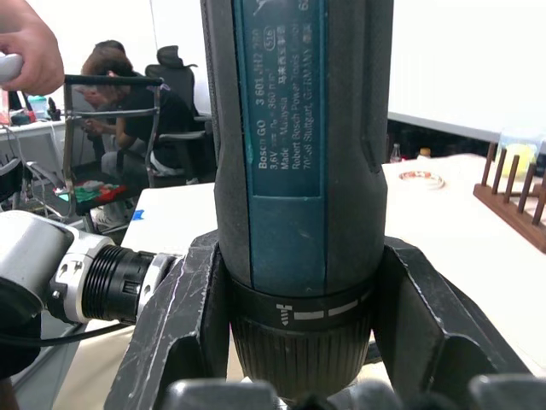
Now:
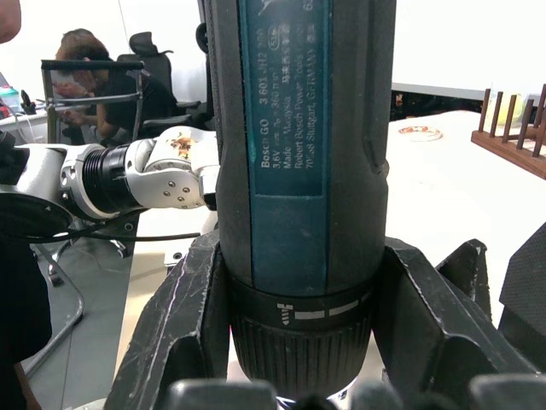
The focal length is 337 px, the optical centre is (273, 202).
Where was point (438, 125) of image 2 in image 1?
[440, 171]
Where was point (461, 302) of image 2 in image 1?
on the gripper
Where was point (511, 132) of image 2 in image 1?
[513, 189]
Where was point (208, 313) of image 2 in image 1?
on the gripper
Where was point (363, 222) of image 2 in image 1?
on the gripper
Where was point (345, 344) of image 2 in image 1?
on the gripper
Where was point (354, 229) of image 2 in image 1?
on the gripper
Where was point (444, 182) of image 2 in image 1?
[433, 245]
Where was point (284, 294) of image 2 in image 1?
on the gripper
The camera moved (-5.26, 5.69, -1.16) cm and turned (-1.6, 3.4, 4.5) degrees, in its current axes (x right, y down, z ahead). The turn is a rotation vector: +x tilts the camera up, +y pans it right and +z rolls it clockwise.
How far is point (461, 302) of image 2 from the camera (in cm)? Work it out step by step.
Same point in image 1: it moves with the camera, so can't triangulate
Depth ≈ 6.1 cm
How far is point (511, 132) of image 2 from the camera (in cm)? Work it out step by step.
Same point in image 1: (513, 189)
Lens distortion: small
Without the rotation = (513, 189) rotated by (1.6, -3.4, -4.5) degrees = (483, 163)
Disparity in y = 163 - 132 = 31 px
Pixels from centre = 163 - 202 = -39 px
Depth = (focal length · move down - pixels from centre · move ahead) / disparity = (337 · 5.69 - (-39) · (-1.16)) / 31 = (1917.53 - 45.24) / 31 = 1872.29 / 31 = 60.4 cm
